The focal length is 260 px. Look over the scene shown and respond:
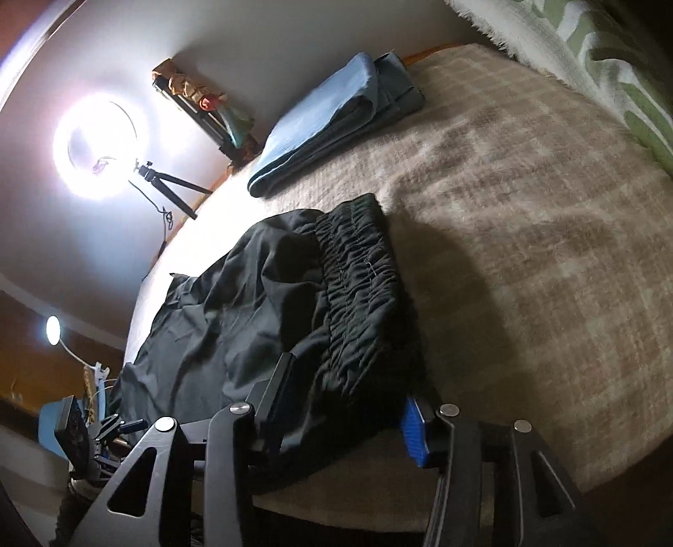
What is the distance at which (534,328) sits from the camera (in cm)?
11.3

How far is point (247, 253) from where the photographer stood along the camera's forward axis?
0.755ft

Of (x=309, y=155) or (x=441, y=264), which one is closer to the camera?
(x=441, y=264)

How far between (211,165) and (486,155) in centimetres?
61.2

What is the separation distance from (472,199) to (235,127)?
0.474m

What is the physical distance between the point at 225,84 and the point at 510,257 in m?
0.580

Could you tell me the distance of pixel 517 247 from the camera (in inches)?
5.24

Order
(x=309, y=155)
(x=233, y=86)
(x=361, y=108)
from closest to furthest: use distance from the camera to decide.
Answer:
(x=361, y=108)
(x=309, y=155)
(x=233, y=86)

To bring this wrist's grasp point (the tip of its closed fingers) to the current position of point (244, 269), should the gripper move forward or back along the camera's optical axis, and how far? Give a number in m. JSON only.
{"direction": "forward", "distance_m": 0.107}

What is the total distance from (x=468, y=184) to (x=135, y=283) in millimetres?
1263

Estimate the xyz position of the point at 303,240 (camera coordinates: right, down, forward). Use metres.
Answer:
(-0.026, -0.033, 0.170)

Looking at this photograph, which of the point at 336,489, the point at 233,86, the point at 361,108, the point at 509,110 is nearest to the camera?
the point at 336,489

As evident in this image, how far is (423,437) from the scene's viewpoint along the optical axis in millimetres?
68

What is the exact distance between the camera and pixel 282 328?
0.487ft

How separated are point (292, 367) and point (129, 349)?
0.826 meters

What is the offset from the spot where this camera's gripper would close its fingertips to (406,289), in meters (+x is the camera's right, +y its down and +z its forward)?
(0.041, -0.037, 0.040)

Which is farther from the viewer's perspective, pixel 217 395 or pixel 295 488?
pixel 217 395

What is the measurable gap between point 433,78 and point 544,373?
36.8cm

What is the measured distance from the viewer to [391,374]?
0.341 feet

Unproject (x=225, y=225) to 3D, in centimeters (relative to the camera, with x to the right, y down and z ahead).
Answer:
(-19.2, -10.7, 38.8)

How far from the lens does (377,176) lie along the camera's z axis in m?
0.227

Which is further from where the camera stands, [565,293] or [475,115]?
[475,115]

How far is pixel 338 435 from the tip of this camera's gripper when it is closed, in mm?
46

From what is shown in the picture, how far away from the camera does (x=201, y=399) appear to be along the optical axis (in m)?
0.239

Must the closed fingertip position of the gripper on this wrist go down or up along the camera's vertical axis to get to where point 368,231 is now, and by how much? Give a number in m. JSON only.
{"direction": "up", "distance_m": 0.071}

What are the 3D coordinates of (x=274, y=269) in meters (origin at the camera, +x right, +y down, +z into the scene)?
(-0.044, -0.013, 0.162)

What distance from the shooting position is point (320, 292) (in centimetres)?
14.7
